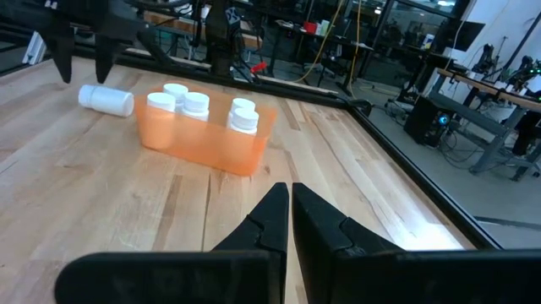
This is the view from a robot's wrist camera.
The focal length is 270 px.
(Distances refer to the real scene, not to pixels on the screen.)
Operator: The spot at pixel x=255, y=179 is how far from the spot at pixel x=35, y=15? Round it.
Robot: The distance is about 0.32 meters.
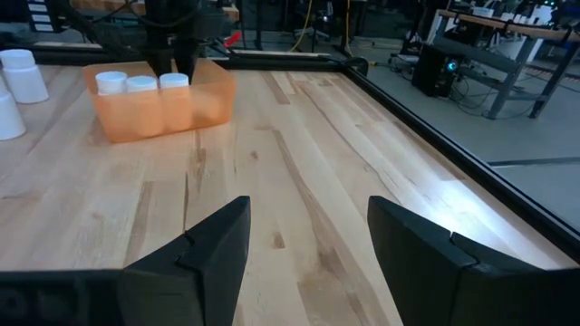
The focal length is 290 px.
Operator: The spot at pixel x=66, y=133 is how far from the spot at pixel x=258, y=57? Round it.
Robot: The distance is about 0.46 meters.
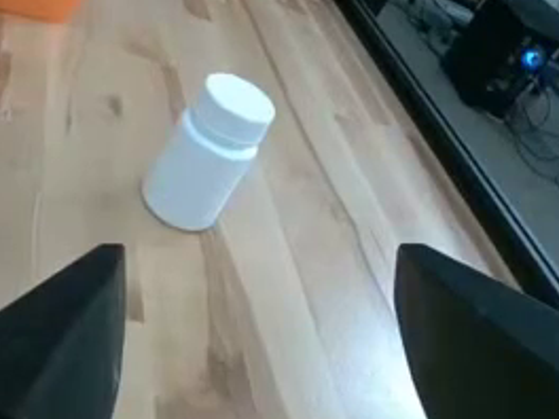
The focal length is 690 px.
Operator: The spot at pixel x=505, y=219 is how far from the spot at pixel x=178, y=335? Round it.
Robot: The distance is about 0.29 meters.
